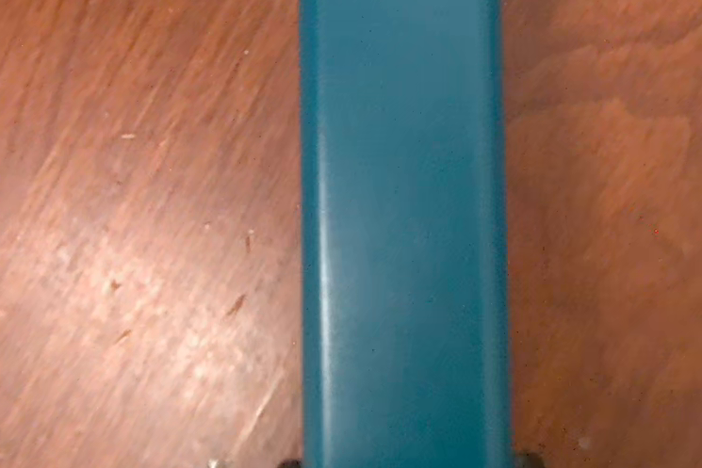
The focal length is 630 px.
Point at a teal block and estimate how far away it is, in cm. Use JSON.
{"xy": [397, 54], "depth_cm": 8.4}
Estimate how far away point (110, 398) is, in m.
0.113
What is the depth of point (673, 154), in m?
0.116
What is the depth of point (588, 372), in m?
0.113
